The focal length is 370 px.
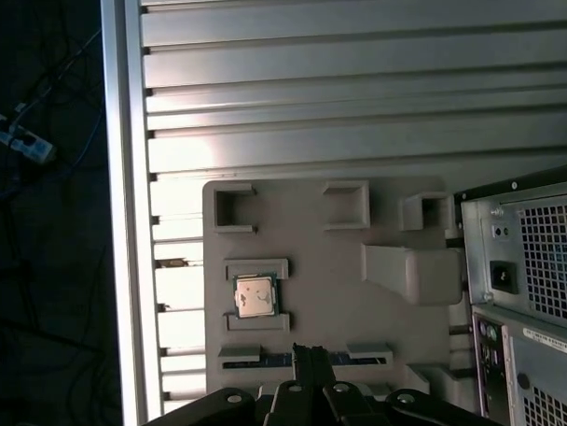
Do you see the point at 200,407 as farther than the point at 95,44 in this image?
No

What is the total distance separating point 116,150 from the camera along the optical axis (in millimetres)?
338

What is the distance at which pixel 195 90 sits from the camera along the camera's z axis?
0.345 meters

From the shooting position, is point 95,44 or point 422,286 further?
point 95,44

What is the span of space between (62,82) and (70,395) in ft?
3.234

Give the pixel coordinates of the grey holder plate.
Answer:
(312, 225)

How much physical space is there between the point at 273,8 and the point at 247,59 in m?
0.054

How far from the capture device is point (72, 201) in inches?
45.43

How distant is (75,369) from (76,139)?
719mm

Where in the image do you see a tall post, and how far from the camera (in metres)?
(411, 272), 0.192 metres

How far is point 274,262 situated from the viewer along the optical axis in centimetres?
31.8

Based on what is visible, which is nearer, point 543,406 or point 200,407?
point 200,407

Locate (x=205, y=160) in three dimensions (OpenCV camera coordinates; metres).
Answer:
(-0.072, -0.048, 0.341)

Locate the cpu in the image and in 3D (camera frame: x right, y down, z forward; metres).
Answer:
(255, 295), at (-0.024, 0.071, 0.314)

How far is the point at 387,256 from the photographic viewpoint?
0.828 ft

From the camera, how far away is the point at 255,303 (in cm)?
31.4

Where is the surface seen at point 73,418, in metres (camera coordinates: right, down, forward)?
(-0.655, 0.638, 1.127)

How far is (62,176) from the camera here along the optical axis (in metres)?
1.158

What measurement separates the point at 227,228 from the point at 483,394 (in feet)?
0.864

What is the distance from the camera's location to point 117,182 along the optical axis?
13.24 inches

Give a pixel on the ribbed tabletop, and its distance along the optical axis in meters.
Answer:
(312,103), 0.345 meters
